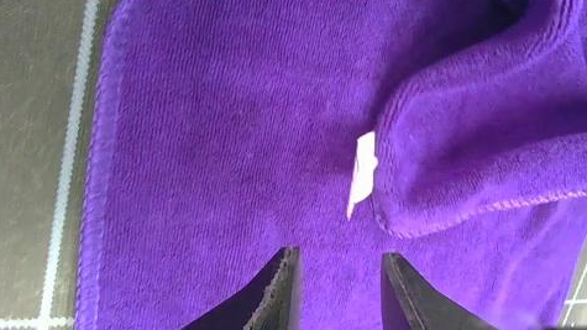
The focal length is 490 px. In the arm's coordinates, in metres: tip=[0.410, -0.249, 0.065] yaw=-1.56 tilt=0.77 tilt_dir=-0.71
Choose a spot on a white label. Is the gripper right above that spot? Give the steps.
White label: at (362, 186)
Where the gripper would land: (275, 219)
Offset right in the image: about 0.039 m
Offset up in the image: about 0.007 m
Image right, in the arm's axes = (cos(yaw), sin(yaw)) = (cos(-1.56), sin(-1.56)) = (0.011, -1.000)
Image up, in the arm's axes = (-sin(yaw), cos(yaw)) = (1.000, 0.011)
Move = offset right * image right + offset up * image up = 0.039 * (0.011, -1.000) + 0.007 * (1.000, 0.011) = (0.007, -0.039) m
New position = tip + move = (0.410, -0.249) + (0.007, -0.039) = (0.417, -0.288) m
Length of the move = sqrt(0.007^2 + (-0.039)^2) = 0.040 m
Lined up (within 0.02 m)? 0.040 >= 0.02, so no
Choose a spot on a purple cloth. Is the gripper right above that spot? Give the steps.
Purple cloth: at (486, 71)
Where the gripper would land: (275, 219)
Offset right in the image: about 0.075 m
Offset up in the image: about 0.054 m
Image right, in the arm's axes = (cos(yaw), sin(yaw)) = (cos(-1.56), sin(-1.56)) = (0.011, -1.000)
Image up, in the arm's axes = (-sin(yaw), cos(yaw)) = (1.000, 0.011)
Move = offset right * image right + offset up * image up = 0.075 * (0.011, -1.000) + 0.054 * (1.000, 0.011) = (0.055, -0.074) m
New position = tip + move = (0.410, -0.249) + (0.055, -0.074) = (0.465, -0.323) m
Length of the move = sqrt(0.055^2 + (-0.074)^2) = 0.092 m
Lined up (within 0.02 m)? 0.092 >= 0.02, so no
